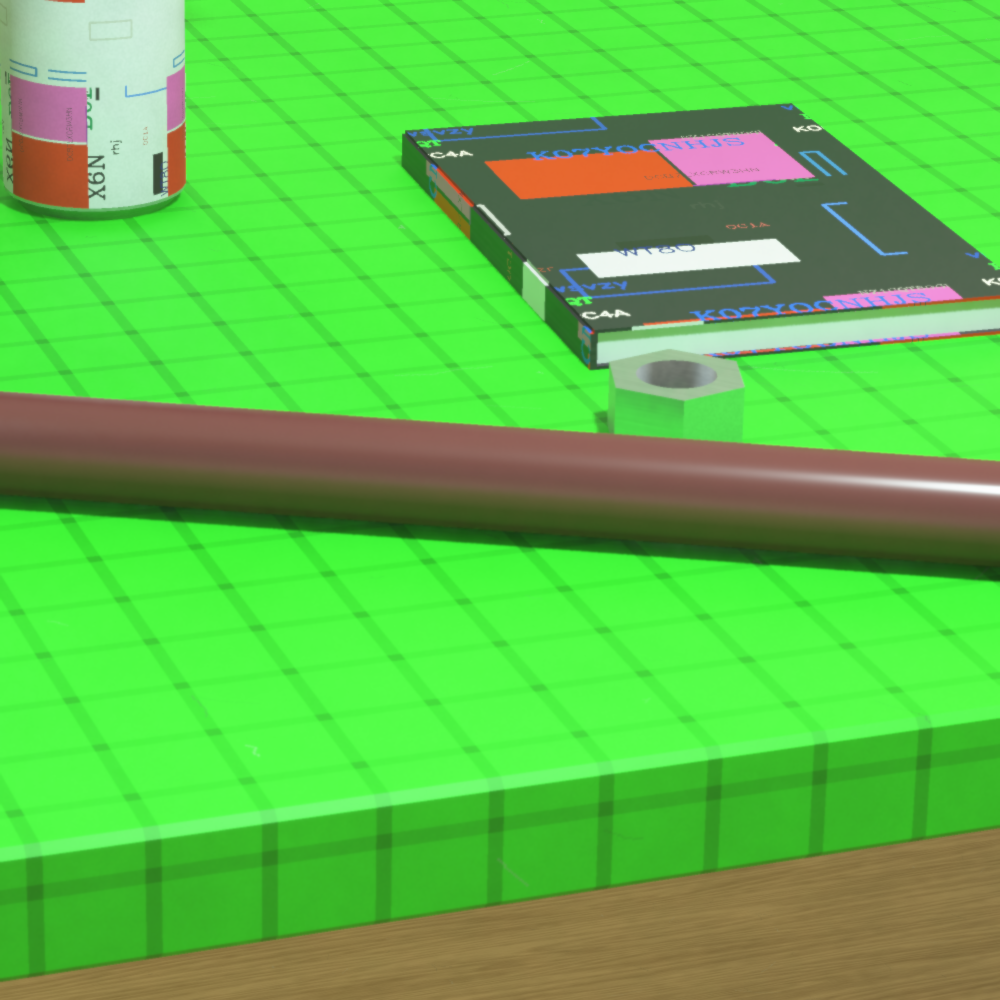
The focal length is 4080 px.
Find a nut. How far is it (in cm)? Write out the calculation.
Pixel: (676, 396)
Endpoints: (608, 389), (743, 398)
Apparent span = √((743 − 608)² + (398 − 389)²) = 135 px
Physical span ≈ 3.3 cm
Distance = focal length × physical span / apparent span = 4080 × 3.3 / 135 = 99.7 cm
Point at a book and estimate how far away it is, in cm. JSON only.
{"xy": [704, 234], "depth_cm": 113.7}
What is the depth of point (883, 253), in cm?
112.4
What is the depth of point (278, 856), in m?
0.828
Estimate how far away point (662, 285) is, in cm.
109.6
